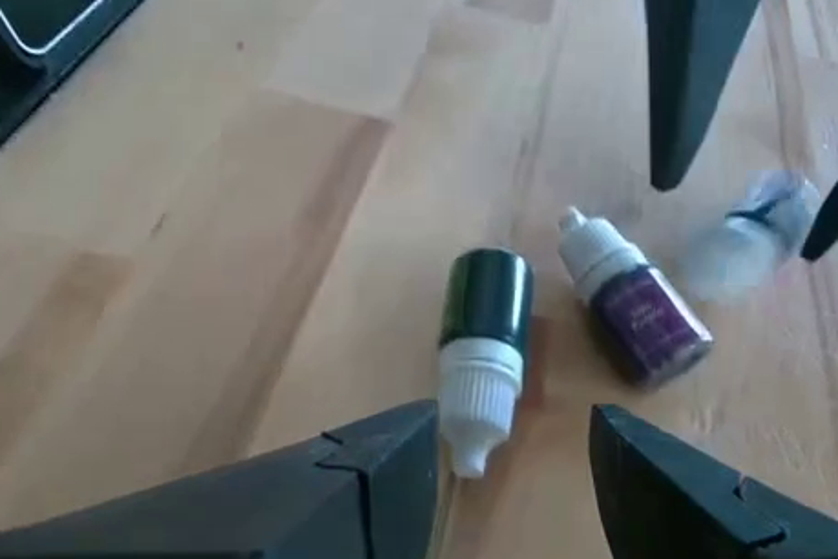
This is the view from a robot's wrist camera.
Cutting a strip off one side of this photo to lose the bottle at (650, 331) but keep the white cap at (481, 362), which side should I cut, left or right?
right
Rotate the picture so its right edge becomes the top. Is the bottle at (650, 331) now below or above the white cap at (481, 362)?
above
